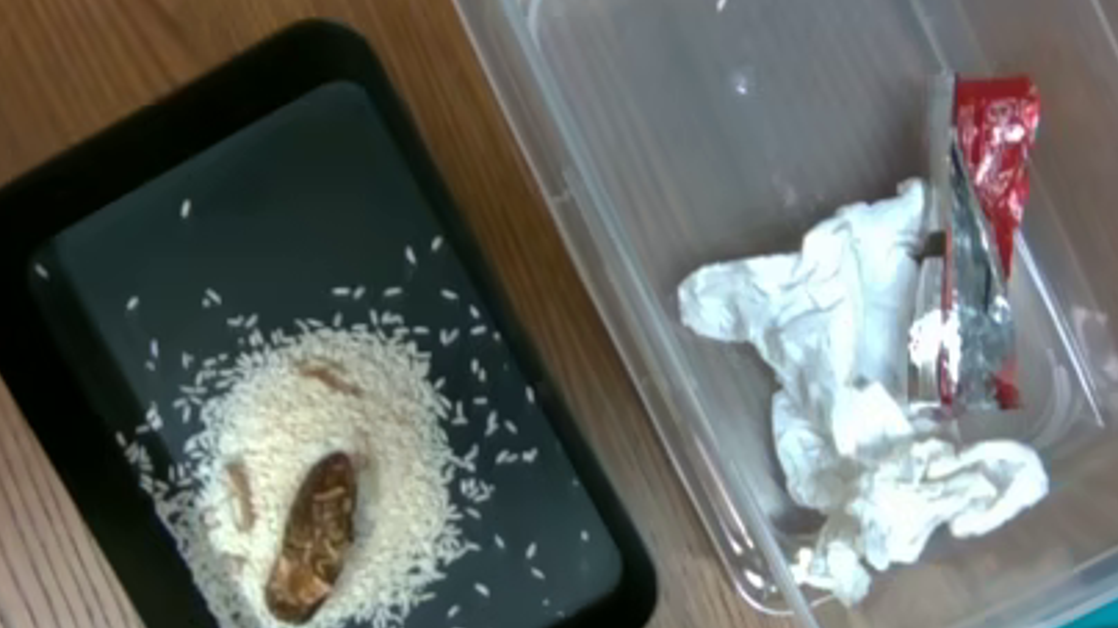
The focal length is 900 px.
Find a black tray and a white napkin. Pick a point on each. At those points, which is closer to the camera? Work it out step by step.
Black tray: at (255, 195), depth ~ 37.7 cm
White napkin: at (814, 302), depth ~ 33.4 cm
Depths: 33.4 < 37.7
Answer: white napkin
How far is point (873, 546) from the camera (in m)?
0.332
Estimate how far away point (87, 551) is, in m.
0.387
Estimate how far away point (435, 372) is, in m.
0.382
